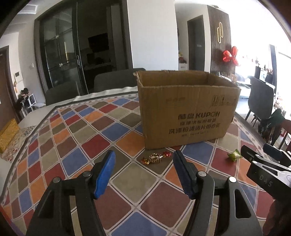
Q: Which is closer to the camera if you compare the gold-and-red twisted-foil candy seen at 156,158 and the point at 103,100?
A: The gold-and-red twisted-foil candy seen at 156,158 is nearer the lens.
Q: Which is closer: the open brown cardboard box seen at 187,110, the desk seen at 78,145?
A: Should be the open brown cardboard box.
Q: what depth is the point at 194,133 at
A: The point at 194,133 sits about 23.5 cm away.
